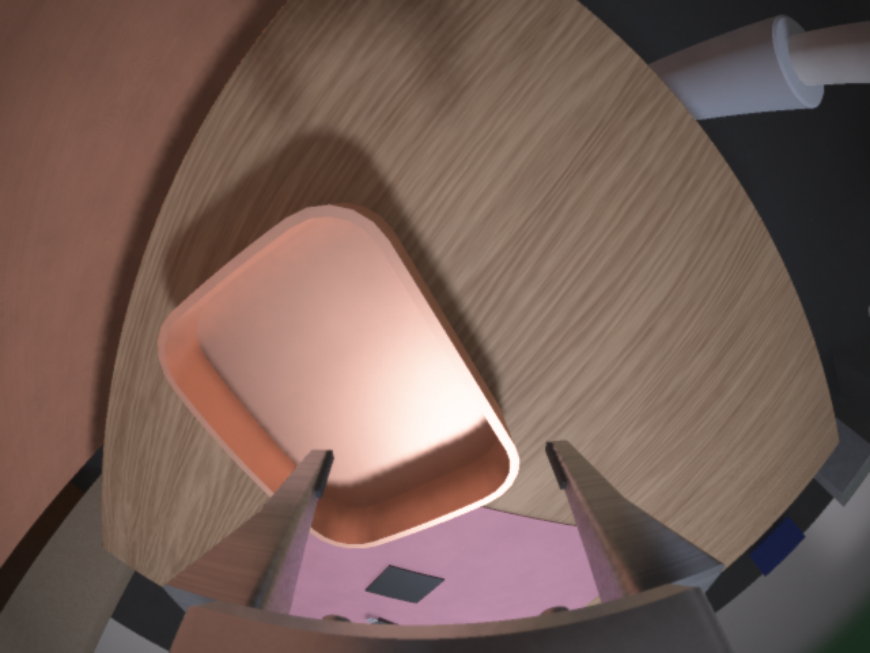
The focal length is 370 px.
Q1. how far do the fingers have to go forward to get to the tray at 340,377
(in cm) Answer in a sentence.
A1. Depth-wise, along the approach, the tray at 340,377 lies in front of the fingers by 12cm.

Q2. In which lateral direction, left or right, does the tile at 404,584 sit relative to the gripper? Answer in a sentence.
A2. Relative to the gripper, the tile at 404,584 is on the left.

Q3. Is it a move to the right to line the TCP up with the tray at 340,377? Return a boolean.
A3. False

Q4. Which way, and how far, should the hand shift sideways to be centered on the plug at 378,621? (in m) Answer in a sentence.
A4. For the fingers to line up with the plug at 378,621, the hand should shift 0.07m to the left.

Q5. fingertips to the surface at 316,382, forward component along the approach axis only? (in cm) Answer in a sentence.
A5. To be level with the surface at 316,382, the gripper must still advance 12cm.

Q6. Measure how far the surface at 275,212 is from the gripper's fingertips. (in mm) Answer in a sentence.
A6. The surface at 275,212 sits 175mm from the gripper's fingertips.

